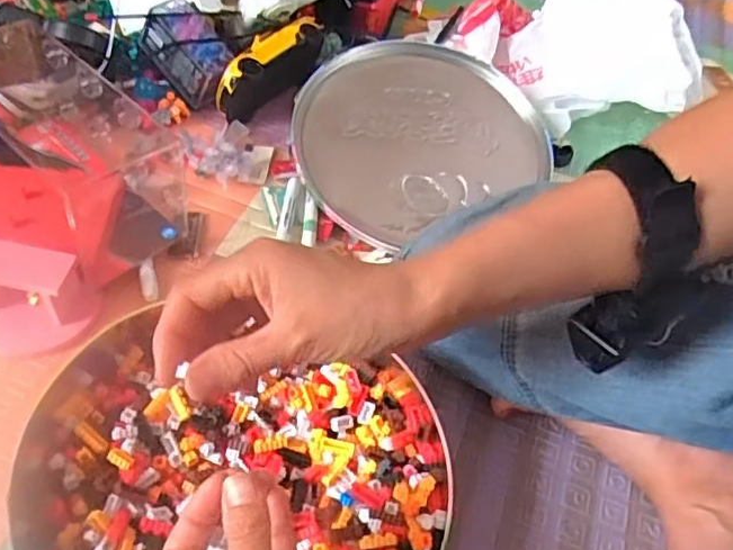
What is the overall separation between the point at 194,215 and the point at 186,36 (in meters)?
0.184

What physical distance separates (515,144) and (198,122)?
1.037ft

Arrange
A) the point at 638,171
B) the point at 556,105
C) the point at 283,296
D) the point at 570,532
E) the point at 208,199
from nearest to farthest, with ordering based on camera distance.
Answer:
the point at 283,296 → the point at 638,171 → the point at 570,532 → the point at 208,199 → the point at 556,105

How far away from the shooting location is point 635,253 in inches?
11.91

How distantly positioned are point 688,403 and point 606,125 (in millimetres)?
467

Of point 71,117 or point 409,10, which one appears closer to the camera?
point 71,117

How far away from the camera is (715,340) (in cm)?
38.0

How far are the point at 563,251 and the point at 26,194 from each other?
0.430 m

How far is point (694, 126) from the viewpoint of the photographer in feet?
0.994

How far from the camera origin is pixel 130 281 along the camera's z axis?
492mm

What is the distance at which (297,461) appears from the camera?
40.5 cm

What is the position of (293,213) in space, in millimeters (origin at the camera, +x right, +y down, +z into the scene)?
(-66, -55, 572)

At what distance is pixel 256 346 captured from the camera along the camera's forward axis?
269 millimetres

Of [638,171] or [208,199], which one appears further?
[208,199]

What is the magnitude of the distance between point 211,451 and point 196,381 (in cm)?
15.1

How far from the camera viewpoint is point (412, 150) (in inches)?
24.69

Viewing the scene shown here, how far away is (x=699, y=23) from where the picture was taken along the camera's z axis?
98.0 cm

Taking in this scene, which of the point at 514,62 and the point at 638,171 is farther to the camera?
the point at 514,62

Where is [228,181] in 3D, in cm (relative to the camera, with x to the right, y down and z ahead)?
(-12.9, -8.6, 59.2)

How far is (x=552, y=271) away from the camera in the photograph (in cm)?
29.5

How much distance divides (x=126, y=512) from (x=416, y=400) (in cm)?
18.9

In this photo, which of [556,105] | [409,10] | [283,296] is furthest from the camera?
[409,10]

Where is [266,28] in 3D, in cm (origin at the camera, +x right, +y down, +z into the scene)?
(-10.5, -25.6, 67.2)
